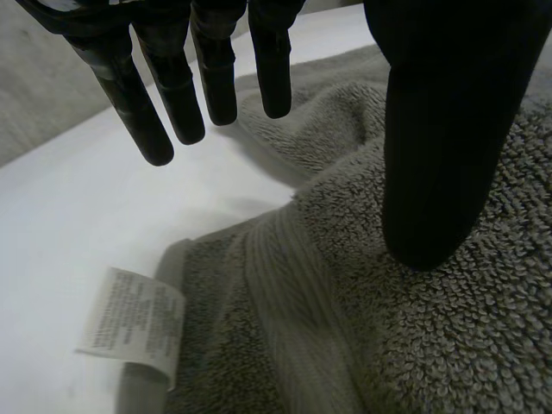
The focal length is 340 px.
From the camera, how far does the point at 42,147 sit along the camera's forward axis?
0.559 m

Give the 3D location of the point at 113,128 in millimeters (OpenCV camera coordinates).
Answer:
(-249, -125, 513)

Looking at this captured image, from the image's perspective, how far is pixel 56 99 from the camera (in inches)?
22.75

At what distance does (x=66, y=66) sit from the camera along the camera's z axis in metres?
0.581

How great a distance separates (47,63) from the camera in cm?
55.9

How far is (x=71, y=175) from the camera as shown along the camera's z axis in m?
0.404

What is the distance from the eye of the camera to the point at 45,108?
1.865ft

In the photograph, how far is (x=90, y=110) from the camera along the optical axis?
62.1cm

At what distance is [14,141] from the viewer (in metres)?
0.545

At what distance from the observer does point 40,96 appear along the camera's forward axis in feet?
1.837
